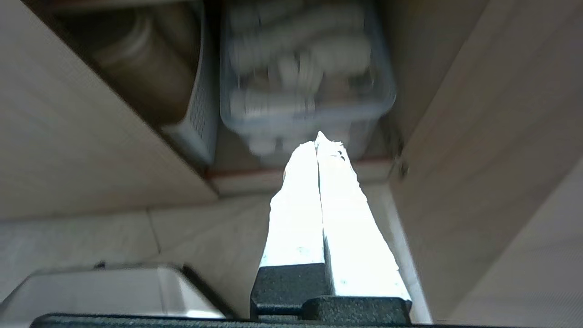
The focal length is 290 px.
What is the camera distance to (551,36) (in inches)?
8.40

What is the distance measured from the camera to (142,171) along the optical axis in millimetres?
523

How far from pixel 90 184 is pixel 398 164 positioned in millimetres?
604

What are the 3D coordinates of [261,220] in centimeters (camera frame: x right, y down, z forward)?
(-7.6, 13.8, 73.1)

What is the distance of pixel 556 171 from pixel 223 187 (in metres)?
0.592

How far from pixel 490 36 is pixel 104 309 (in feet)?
2.063

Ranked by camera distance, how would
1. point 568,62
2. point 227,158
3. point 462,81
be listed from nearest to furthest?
1. point 568,62
2. point 462,81
3. point 227,158

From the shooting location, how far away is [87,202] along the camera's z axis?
651mm

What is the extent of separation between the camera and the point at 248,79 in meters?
0.551

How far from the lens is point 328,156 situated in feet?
0.377

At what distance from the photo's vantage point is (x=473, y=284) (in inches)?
15.36

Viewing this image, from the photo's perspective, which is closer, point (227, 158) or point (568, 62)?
point (568, 62)

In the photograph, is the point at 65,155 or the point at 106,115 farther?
the point at 65,155

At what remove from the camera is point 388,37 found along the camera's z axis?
21.24 inches

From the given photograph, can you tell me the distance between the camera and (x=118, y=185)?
1.893 ft

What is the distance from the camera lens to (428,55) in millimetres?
404

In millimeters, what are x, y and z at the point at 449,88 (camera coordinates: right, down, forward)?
(196, -96, 364)

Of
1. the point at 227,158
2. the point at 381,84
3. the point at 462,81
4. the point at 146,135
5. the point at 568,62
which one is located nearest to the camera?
the point at 568,62

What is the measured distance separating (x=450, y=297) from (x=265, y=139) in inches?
16.39

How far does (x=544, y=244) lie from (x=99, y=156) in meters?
0.572

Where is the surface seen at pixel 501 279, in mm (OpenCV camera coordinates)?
(239, 131, 331)

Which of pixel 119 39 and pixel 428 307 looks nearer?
pixel 119 39

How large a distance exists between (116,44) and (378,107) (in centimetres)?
41.5
